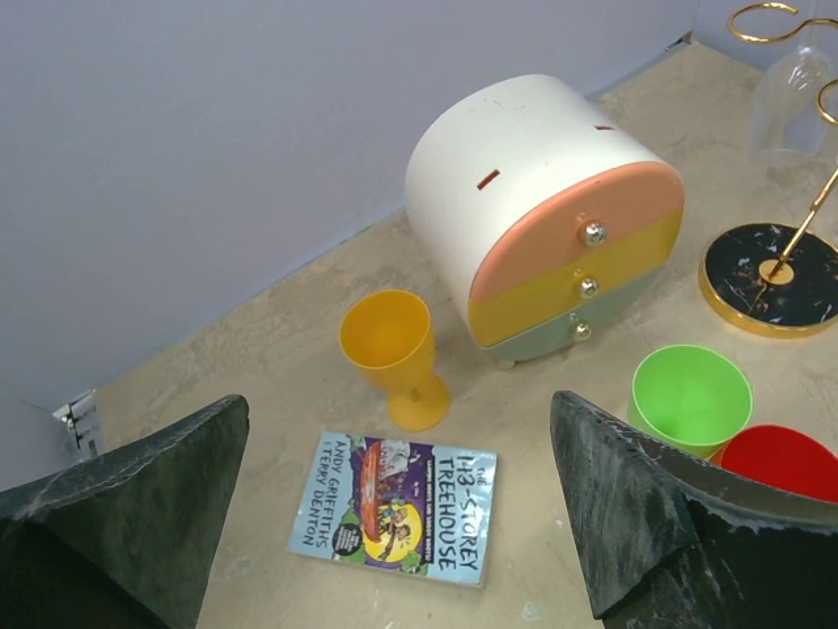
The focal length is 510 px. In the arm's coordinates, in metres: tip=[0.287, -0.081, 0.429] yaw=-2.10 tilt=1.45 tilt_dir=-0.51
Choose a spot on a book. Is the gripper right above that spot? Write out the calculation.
Book: pixel (394, 503)
Spot straight below the gripper: (496, 594)
Offset right in the picture ≈ -0.094 m
Offset up in the picture ≈ 0.084 m
Picture right, in the arm's axes = (cos(yaw), sin(yaw)) = (cos(-2.10), sin(-2.10)) = (-0.505, -0.863)
Picture up, in the arm's axes = (-sin(yaw), cos(yaw)) = (0.863, -0.505)
Move = offset right * picture right + offset up * picture up = -0.094 * (-0.505, -0.863) + 0.084 * (0.863, -0.505) = (0.120, 0.039) m
New position = tip + move = (0.287, -0.081) + (0.120, 0.039) = (0.407, -0.042) m
Length of the move = sqrt(0.120^2 + 0.039^2) = 0.126 m
Lined up (within 0.02 m)? 0.126 >= 0.02, so no
